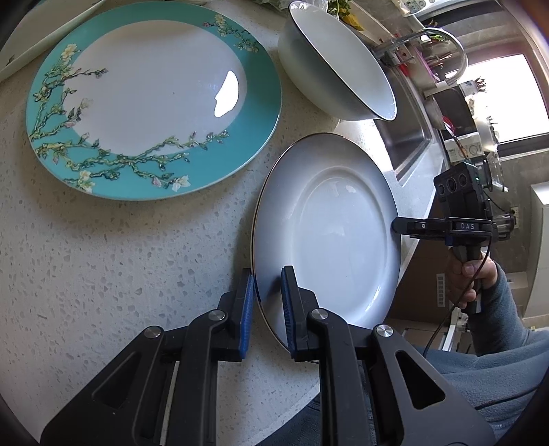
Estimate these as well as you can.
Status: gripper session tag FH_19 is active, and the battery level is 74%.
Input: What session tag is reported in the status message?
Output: The session tag is FH_19.
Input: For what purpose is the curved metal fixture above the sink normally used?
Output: It is a tap, which is normally used to supply water for washing and rinsing.
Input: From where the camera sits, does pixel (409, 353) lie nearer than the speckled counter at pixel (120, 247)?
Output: Yes.
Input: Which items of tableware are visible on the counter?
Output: Plates and a deep white bowl are visible on the counter.
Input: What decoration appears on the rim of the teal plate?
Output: Branches with pale blossoms and leaves.
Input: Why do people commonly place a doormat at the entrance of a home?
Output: A doormat allows people to wipe dirt and moisture from their shoes before they enter.
